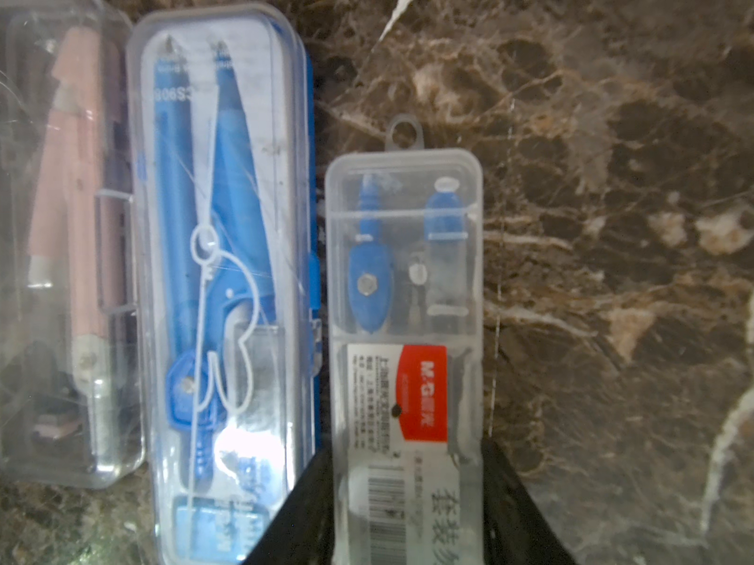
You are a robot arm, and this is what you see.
Prompt: From the hand camera, give the red label's vertical offset from the gripper centerline. (in m)
Response: 0.026 metres up

Prompt: Distance of the red label from the lens in m?
Response: 0.082 metres

Prompt: What's the approach-axis offset to the blue case at (218, 63) from the fingertips in m?
Response: 0.039 metres

Prompt: The red label sideways from the fingers: how far in m?
Response: 0.004 metres to the right

Prompt: lateral/vertical alignment correction for the blue case at (218, 63)
(in m)
Response: 0.053 metres to the left, then 0.099 metres up

